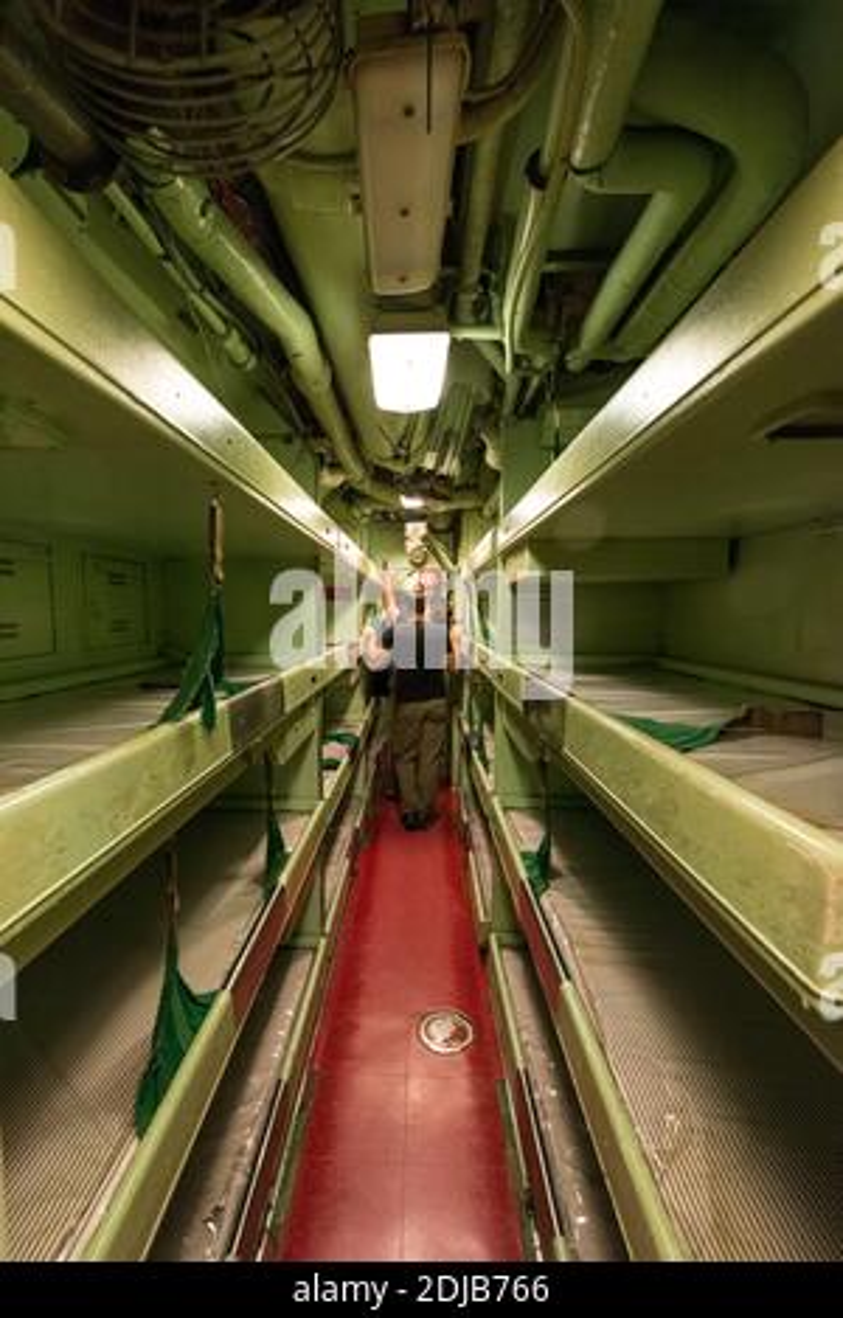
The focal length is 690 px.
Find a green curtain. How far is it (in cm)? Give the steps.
Position in the image: (170, 1032)
Opposite edges: (141, 1133), (172, 920)
Size in pixels = sqrt((172 - 141)**2 + (1133 - 920)**2) = 215 px
Real size ~ 44.7 cm
Distance = focal length * real size / size in pixels = 690 * 44.7 / 215 = 143.5 cm
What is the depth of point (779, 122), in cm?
151.0
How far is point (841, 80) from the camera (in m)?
1.590
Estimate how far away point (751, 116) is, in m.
1.499
